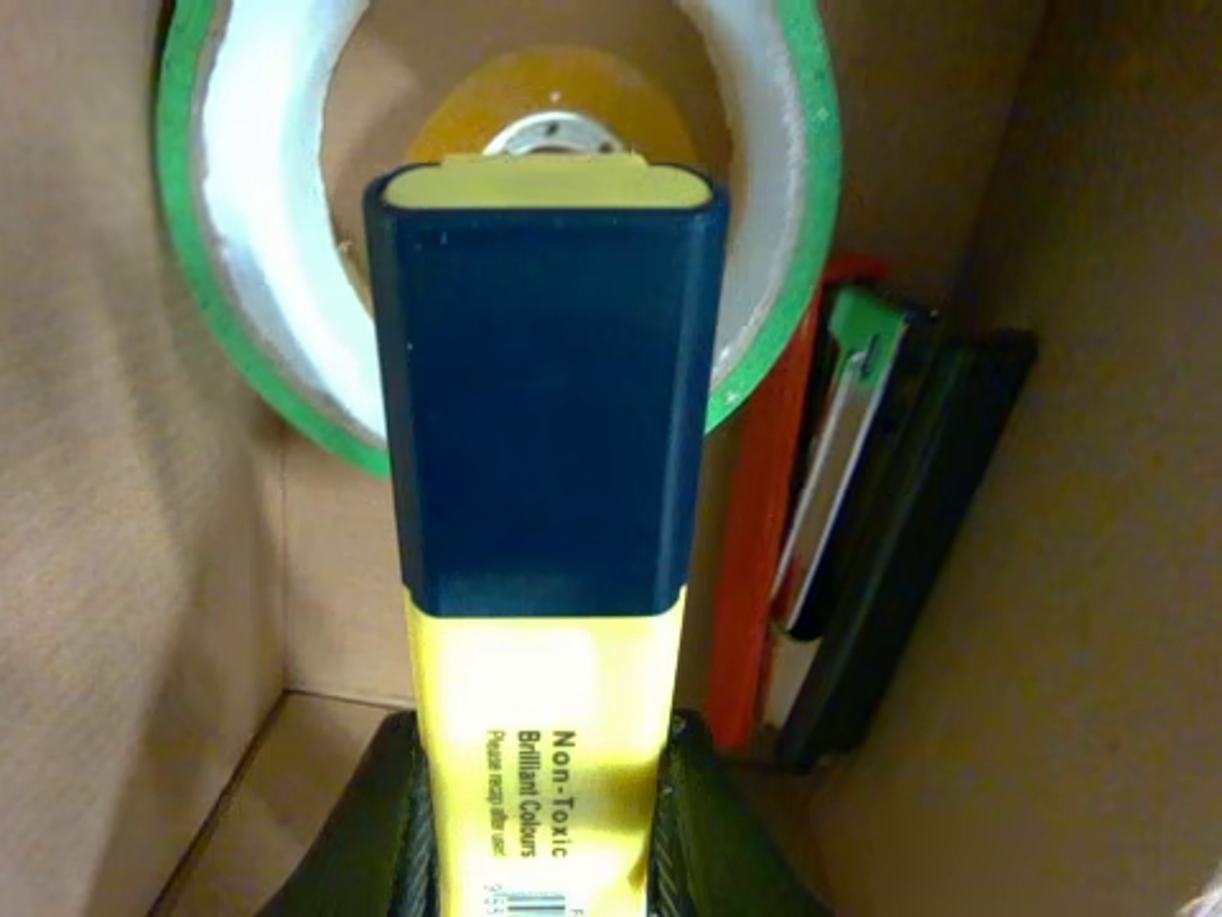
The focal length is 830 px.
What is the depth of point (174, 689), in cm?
14.7
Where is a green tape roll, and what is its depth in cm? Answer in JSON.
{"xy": [258, 255], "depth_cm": 12.3}
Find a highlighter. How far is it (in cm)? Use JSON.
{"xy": [546, 383], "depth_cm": 6.2}
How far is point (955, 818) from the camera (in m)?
0.13
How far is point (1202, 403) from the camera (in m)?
0.09
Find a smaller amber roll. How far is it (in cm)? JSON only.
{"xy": [551, 115], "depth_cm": 14.1}
